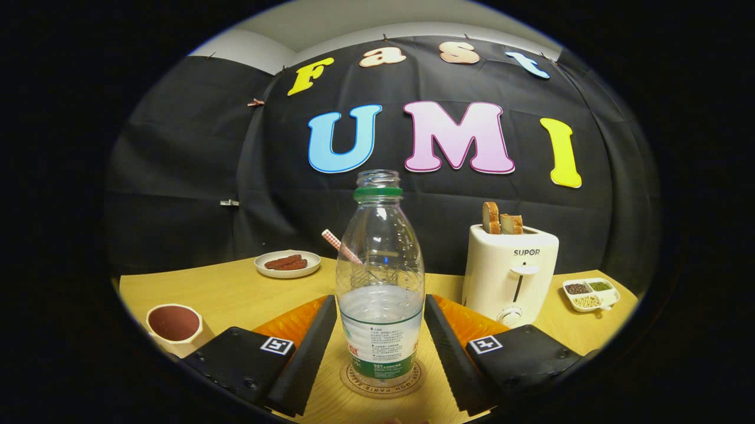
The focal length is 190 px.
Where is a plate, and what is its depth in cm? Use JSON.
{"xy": [289, 274], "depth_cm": 42.8}
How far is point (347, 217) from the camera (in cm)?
69.6
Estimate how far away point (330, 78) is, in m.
0.72
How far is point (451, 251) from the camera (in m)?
0.57
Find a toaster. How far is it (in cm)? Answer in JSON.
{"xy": [511, 273], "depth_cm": 19.3}
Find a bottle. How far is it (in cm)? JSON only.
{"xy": [381, 282], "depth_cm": 10.9}
